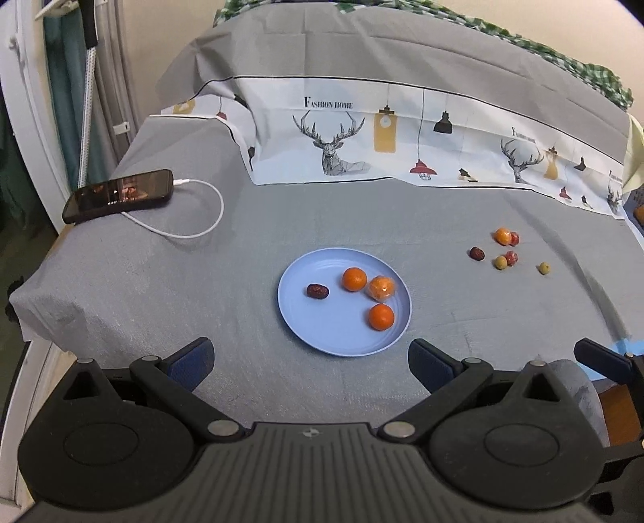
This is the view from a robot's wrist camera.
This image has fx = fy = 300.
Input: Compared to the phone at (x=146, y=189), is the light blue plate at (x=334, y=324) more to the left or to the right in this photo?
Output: Right.
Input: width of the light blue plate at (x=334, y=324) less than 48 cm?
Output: Yes.
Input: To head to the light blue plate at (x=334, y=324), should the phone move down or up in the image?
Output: Down.
